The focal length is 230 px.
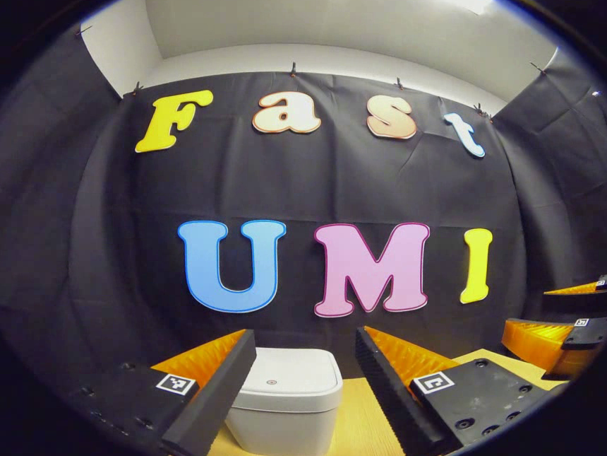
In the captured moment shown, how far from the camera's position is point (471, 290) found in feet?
1.962

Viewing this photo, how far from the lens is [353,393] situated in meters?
0.526

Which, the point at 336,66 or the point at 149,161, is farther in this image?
the point at 336,66

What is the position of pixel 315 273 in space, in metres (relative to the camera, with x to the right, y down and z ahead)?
(0.035, 0.145, 0.625)

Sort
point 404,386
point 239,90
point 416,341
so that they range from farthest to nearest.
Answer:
point 239,90
point 416,341
point 404,386

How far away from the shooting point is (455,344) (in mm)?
590

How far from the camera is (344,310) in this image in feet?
2.012

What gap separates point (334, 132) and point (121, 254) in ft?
2.921

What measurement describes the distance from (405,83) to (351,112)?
504 millimetres

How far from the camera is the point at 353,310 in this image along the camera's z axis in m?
0.614

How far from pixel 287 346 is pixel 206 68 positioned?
56.64 inches

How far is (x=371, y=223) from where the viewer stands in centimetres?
63.8

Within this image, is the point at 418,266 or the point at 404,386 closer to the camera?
the point at 404,386

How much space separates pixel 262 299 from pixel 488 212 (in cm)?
84.8

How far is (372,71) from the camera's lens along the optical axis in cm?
82.4

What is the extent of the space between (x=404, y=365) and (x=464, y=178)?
81.1 centimetres

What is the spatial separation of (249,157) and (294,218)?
0.260 metres

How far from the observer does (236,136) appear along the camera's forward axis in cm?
65.4

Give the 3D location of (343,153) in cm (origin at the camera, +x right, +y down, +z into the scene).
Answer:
(12.4, -26.5, 66.1)

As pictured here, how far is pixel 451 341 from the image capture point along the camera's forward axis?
592 mm

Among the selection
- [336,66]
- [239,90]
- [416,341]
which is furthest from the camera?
[336,66]

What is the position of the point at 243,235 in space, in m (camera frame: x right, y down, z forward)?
(-0.171, 0.023, 0.628)

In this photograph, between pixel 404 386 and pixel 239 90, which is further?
pixel 239 90
